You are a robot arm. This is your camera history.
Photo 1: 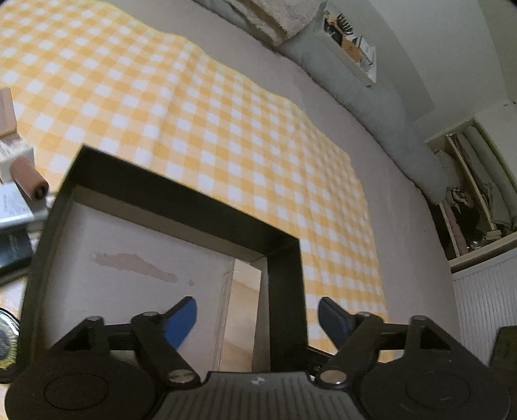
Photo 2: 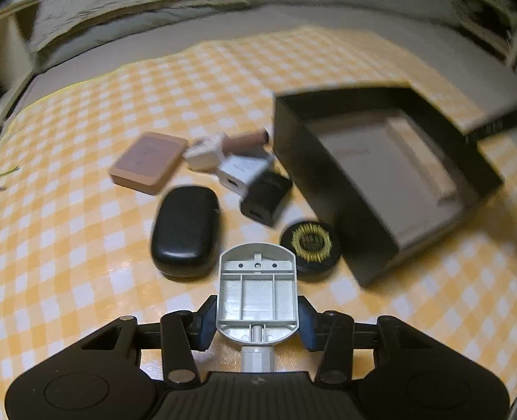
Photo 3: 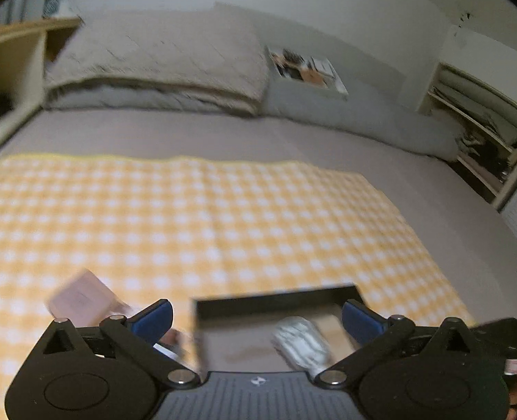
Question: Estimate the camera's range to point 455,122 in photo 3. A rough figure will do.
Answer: Looking through the camera, point 455,122 in photo 3 is about 1.27 meters away.

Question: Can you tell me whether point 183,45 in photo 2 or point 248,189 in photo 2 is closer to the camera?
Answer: Measured from the camera, the closer of point 183,45 in photo 2 and point 248,189 in photo 2 is point 248,189 in photo 2.

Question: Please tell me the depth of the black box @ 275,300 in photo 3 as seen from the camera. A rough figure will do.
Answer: The black box @ 275,300 in photo 3 sits 0.27 meters from the camera.

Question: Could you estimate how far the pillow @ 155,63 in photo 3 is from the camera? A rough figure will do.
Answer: From the lens, the pillow @ 155,63 in photo 3 is about 0.62 meters away.

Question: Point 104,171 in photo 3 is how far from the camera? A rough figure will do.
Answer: Relative to the camera, point 104,171 in photo 3 sits at a depth of 0.43 meters.

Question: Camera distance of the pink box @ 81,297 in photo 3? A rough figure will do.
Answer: From where the picture was taken, the pink box @ 81,297 in photo 3 is about 0.23 meters away.

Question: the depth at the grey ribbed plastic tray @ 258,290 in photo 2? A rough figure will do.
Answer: The z-distance from the camera to the grey ribbed plastic tray @ 258,290 in photo 2 is 0.14 meters.

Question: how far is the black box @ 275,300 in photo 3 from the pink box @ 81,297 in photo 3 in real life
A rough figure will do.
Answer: Between the pink box @ 81,297 in photo 3 and the black box @ 275,300 in photo 3, the distance is 0.22 meters.

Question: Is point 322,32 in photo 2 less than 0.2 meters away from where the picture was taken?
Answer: no

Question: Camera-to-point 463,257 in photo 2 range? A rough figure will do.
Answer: Point 463,257 in photo 2 sits 0.20 meters from the camera.

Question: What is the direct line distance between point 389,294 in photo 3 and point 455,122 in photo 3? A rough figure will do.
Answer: The Euclidean distance from point 389,294 in photo 3 to point 455,122 in photo 3 measures 1.59 meters.

